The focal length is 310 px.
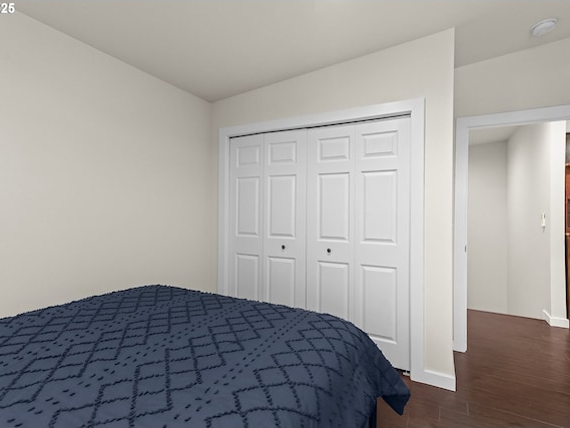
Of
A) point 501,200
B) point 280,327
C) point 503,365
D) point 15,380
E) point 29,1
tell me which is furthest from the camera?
point 501,200

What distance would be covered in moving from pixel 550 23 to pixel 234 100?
2.71 meters

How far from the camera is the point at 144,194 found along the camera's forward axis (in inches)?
112

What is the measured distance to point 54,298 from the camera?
2.18m

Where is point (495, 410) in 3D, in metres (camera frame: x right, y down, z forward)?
(1.35, 1.25, 1.94)

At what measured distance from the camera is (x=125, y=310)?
172 cm

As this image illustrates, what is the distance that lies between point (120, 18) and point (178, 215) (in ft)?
5.66

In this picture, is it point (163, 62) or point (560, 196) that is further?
point (560, 196)

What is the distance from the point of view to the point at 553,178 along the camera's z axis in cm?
369

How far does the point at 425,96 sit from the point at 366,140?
54 centimetres

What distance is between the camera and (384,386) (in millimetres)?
1529

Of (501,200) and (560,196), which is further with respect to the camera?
(501,200)

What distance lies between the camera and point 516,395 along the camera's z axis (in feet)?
6.89

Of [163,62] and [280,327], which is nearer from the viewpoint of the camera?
[280,327]

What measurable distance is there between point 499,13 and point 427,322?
2192 millimetres

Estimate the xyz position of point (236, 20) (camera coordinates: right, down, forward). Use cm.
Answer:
(-33, -133, 211)

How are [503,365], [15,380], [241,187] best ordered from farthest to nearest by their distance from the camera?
[241,187], [503,365], [15,380]

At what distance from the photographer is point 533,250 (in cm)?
412

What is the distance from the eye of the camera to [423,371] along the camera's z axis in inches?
90.2

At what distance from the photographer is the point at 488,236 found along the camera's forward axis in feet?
16.6

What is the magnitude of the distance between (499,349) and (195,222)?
3.30m

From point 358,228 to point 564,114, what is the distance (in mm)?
1877

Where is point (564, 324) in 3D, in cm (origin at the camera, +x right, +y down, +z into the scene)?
(324, 128, 349)
